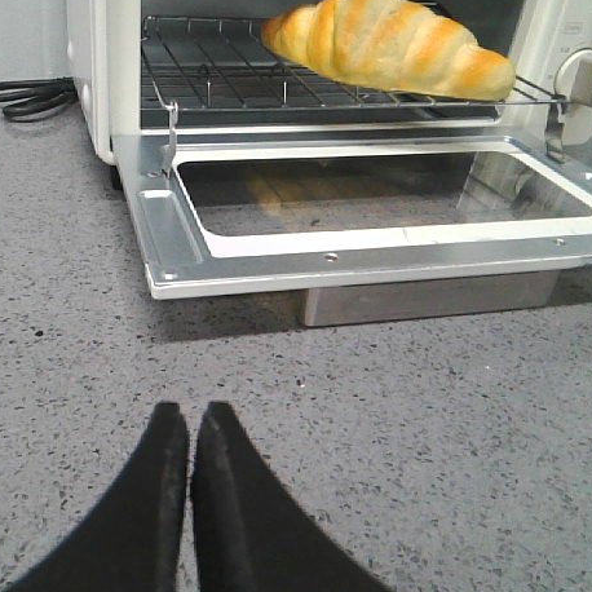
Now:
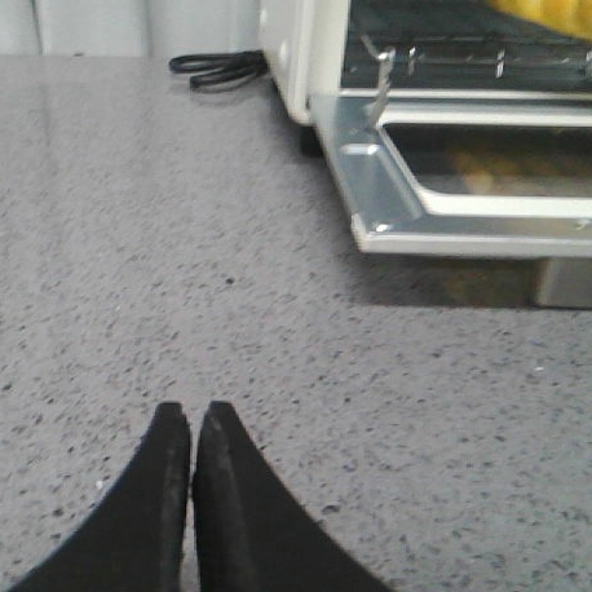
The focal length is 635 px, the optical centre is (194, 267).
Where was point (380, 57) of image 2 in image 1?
[168, 107]
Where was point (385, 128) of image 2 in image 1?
[179, 169]
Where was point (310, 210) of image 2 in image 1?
[119, 249]
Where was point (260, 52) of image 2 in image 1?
[72, 80]
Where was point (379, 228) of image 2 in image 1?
[166, 277]
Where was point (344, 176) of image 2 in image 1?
[140, 223]
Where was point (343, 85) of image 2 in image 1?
[142, 126]
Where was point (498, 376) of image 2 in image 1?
[269, 398]
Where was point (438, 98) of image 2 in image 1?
[227, 135]
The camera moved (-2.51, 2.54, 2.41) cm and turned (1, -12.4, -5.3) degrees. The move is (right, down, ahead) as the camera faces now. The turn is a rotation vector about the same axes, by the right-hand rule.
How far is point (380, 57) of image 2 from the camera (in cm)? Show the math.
In image 1: (168, 107)
Lens distortion: small
With the camera's turn undone = (168, 107) rotated by (-1, 12.4, 5.3) degrees = (321, 121)
Disparity in y = 121 - 57 = 64 px
Pixels from centre = 121 - 267 = -146 px
Depth = (focal length * move down - pixels from centre * move ahead) / disparity = (635 * 2.54 - (-146) * 2.41) / 64 = (1612.9 - (-351.86)) / 64 = 1964.76 / 64 = 30.7 cm
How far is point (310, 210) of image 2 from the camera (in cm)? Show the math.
In image 1: (119, 249)
Lens distortion: small
With the camera's turn undone = (119, 249) rotated by (-1, 12.4, 5.3) degrees = (258, 260)
Disparity in x = 258 - 310 = -52 px
Pixels from centre = 258 - 194 = 64 px
Depth = (focal length * move right - pixels from centre * move ahead) / disparity = (635 * (-2.51) - 64 * 2.41) / (-52) = (-1593.85 - 154.24) / (-52) = -1748.09 / (-52) = 33.6 cm
